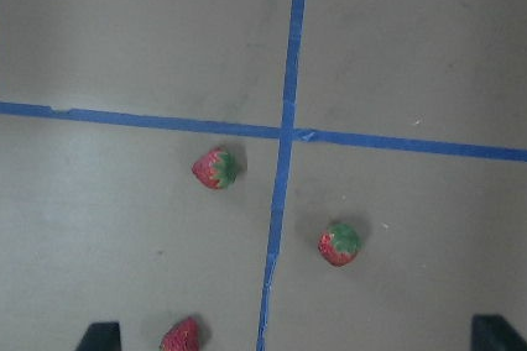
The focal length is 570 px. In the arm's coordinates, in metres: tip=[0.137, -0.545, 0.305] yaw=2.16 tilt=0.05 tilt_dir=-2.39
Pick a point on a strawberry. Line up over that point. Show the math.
Strawberry: at (339, 241)
Going straight down, the gripper lands at: (271, 175)
Offset right in the image ≈ 0.051 m
Offset up in the image ≈ -0.048 m
Image right, in the arm's axes = (cos(yaw), sin(yaw)) = (cos(2.16), sin(2.16)) = (-0.556, 0.831)
Image up, in the arm's axes = (-sin(yaw), cos(yaw)) = (-0.831, -0.556)
Move = offset right × image right + offset up × image up = 0.051 × (-0.556, 0.831) + (-0.048) × (-0.831, -0.556) = (0.012, 0.069) m
Goal = tip + move = (0.137, -0.545) + (0.012, 0.069) = (0.149, -0.476) m
Distance to move = √(0.012² + 0.069²) = 0.070 m
Lined up to begin with (within 0.02 m)? 0.070 ≥ 0.02, so no
